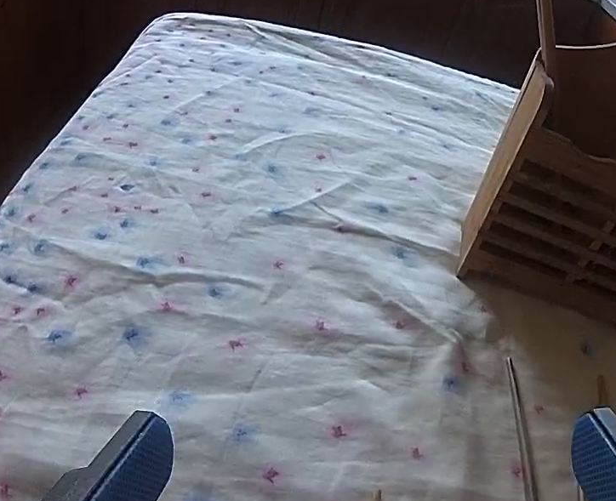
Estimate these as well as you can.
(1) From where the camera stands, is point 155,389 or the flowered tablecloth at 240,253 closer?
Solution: point 155,389
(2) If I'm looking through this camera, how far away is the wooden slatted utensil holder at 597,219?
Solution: 10.7 in
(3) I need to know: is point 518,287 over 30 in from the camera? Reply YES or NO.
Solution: NO
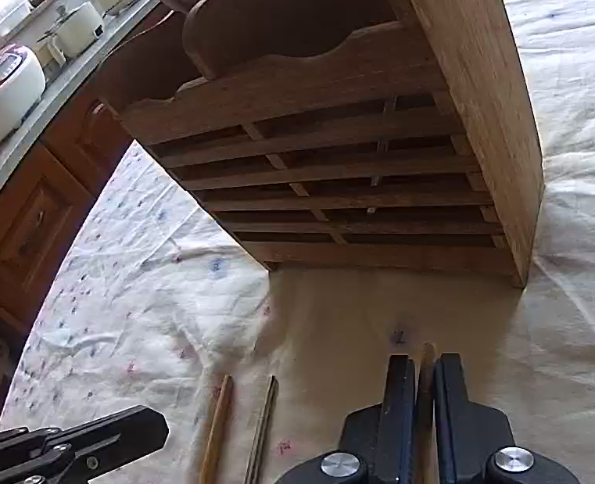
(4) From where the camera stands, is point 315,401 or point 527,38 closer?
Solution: point 315,401
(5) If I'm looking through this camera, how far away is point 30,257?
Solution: 38.0 in
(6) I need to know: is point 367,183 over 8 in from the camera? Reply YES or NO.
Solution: NO
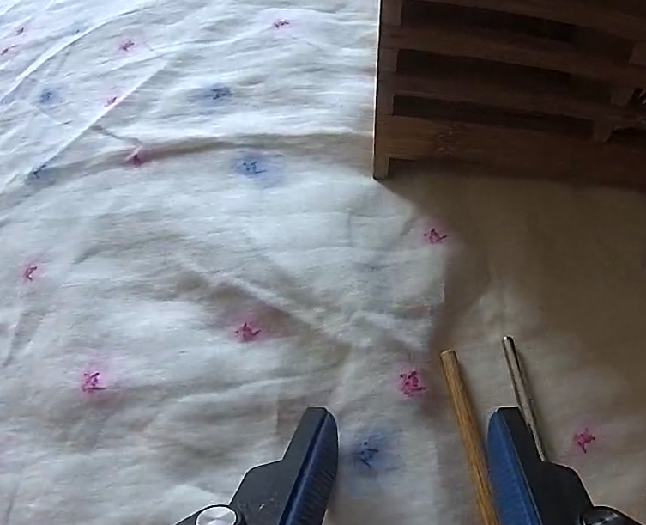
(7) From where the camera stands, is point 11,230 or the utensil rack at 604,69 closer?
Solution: the utensil rack at 604,69
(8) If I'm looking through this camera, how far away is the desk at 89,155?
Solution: 7.0 in
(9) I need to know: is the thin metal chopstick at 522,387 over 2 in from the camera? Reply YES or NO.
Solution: YES
